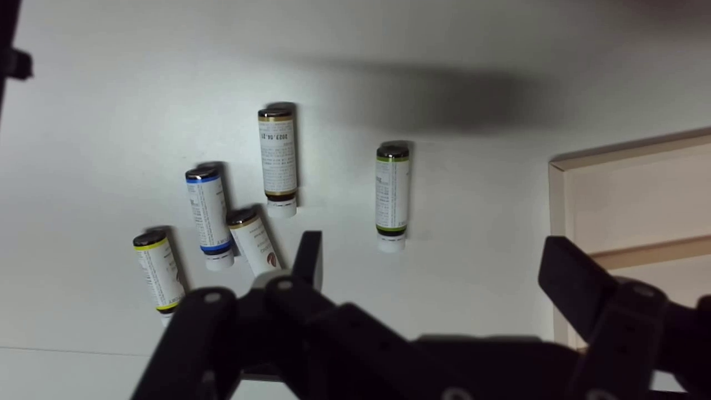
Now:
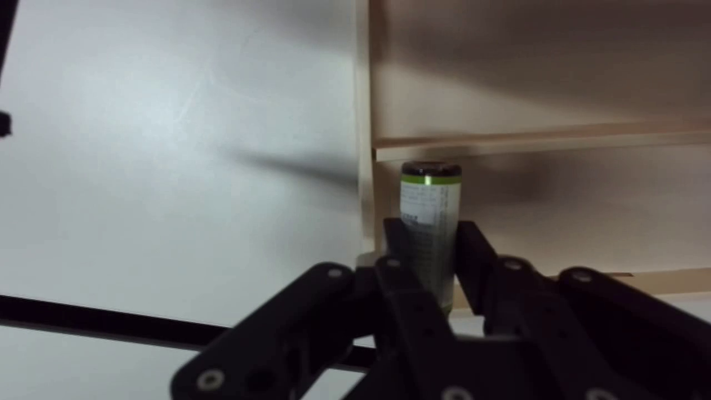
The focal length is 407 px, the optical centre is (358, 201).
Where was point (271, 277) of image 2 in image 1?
hidden
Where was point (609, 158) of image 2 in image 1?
out of view
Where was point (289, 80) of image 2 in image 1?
[510, 227]
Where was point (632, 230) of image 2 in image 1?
out of view
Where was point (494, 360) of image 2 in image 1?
on the gripper
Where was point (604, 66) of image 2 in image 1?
out of view
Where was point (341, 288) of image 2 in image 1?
on the gripper
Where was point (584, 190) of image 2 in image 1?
out of view
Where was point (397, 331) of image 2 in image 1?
on the gripper
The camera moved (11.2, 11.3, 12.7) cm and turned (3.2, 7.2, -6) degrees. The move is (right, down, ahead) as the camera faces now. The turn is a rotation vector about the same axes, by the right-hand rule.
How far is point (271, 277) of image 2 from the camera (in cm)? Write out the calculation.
In image 1: hidden, so can't triangulate
Depth ~ 24.0 cm
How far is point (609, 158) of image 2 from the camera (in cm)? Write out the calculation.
In image 1: out of view, so can't triangulate
Depth ~ 22.8 cm
